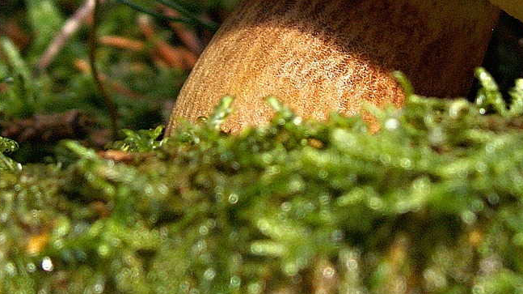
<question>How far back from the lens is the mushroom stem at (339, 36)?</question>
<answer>0.173 m</answer>
